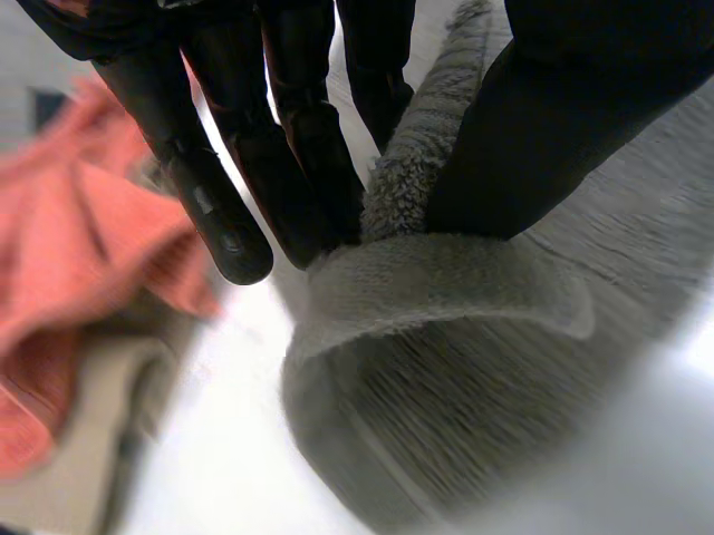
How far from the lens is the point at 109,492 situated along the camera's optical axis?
0.747 feet

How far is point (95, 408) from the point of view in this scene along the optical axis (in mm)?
239

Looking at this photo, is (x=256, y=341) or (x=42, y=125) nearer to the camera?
(x=256, y=341)

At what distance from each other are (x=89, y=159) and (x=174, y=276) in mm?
167

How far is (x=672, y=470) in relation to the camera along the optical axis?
14.7 cm

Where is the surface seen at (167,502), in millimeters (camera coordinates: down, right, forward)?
(120, -99, 226)

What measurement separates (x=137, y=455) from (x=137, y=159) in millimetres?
218

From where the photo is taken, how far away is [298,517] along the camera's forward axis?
19.9 centimetres

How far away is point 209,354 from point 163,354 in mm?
27

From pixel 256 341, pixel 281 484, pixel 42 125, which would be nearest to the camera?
pixel 281 484

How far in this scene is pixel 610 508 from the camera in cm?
15.0

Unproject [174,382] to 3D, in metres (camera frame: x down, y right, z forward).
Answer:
(0.066, -0.108, 0.257)

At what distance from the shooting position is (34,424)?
0.24 meters

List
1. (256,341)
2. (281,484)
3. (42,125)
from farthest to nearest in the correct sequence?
(42,125) > (256,341) > (281,484)

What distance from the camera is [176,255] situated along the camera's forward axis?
0.26 meters

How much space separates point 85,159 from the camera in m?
0.34

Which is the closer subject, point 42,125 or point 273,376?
point 273,376

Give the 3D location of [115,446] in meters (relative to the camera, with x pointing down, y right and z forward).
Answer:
(0.094, -0.130, 0.233)

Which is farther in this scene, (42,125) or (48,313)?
(42,125)

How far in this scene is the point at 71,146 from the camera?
0.35 m

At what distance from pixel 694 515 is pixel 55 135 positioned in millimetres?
491

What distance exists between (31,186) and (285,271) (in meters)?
0.23

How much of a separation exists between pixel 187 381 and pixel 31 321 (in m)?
0.09
